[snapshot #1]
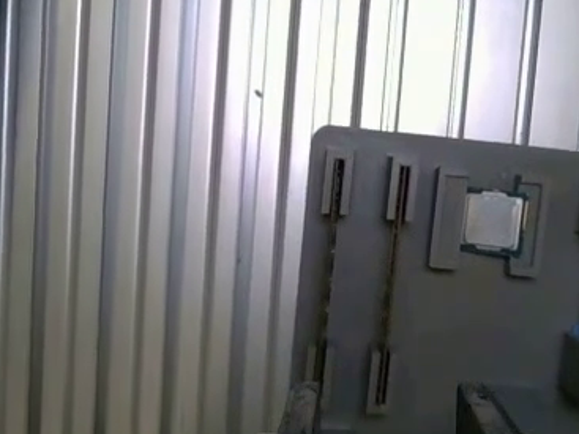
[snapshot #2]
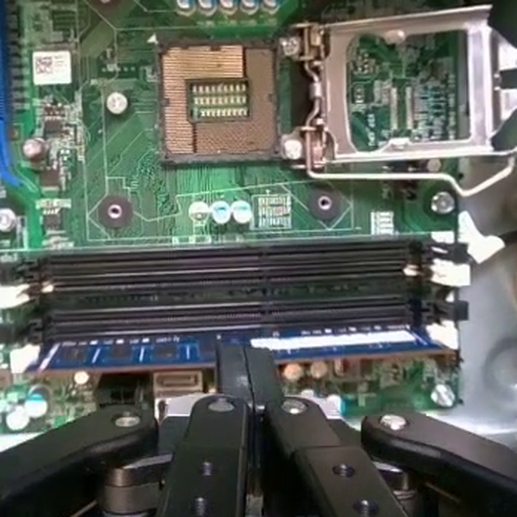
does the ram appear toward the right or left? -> Left
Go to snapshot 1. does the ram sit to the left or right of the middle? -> Right
